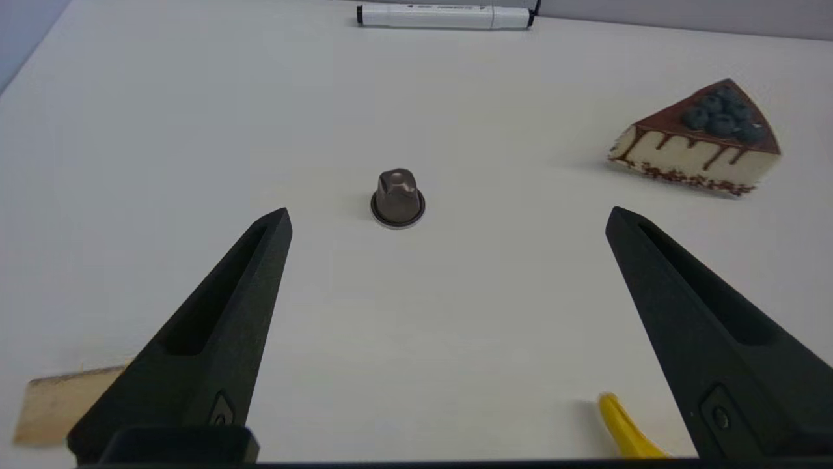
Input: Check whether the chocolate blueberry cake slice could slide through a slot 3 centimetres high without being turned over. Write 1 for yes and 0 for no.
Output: 0
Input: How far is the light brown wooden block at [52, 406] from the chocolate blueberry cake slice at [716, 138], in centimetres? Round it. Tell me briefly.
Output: ~39 centimetres
